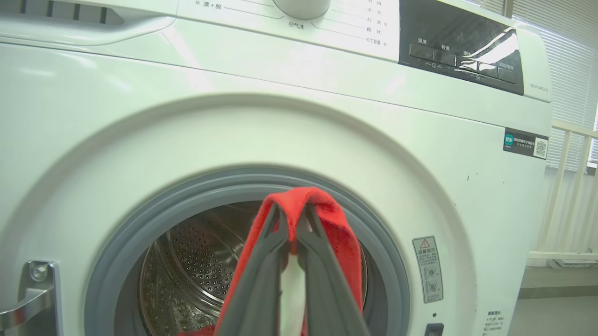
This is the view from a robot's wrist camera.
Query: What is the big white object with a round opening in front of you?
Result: It is a front-loading washing machine.
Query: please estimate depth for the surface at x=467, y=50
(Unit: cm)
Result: Around 20.9 centimetres.
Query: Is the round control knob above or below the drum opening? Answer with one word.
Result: Above
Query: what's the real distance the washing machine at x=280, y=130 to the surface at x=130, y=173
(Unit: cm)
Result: Around 15.1 centimetres.
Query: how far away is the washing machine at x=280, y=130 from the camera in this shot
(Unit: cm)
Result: Around 22.3 centimetres.
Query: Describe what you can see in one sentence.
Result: My gripper is holding a red cloth in front of the open drum of a white front-loading washing machine.
